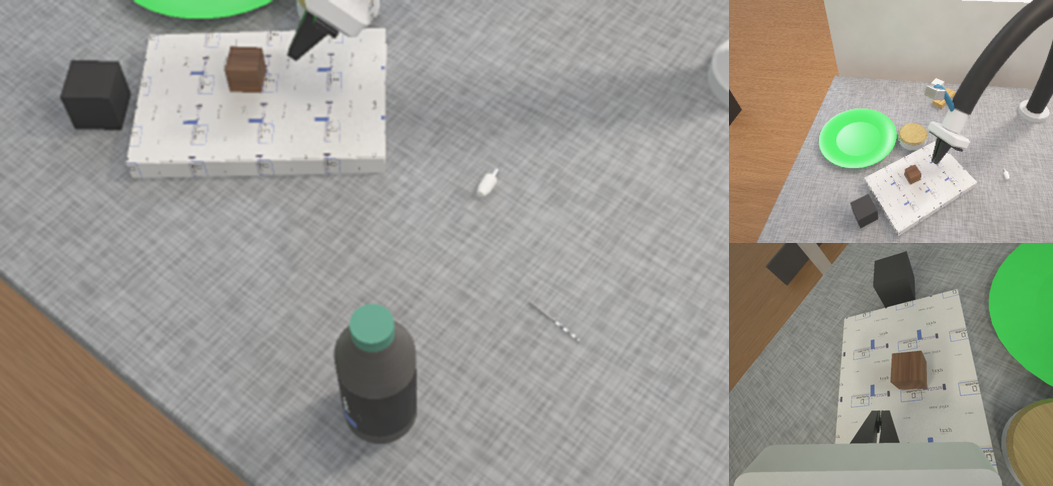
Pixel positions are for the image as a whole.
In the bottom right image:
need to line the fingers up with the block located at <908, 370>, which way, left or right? Should be right.
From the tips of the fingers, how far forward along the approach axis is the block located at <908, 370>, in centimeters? Something like 3.8 cm.
